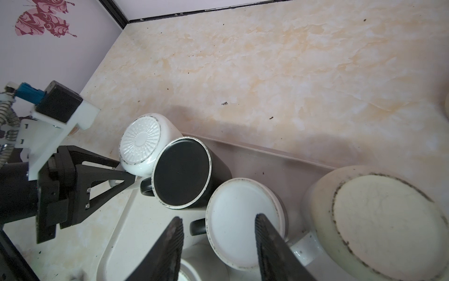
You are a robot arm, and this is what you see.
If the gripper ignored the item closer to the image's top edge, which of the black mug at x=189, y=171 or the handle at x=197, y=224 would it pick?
the handle
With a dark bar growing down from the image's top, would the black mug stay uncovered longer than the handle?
no
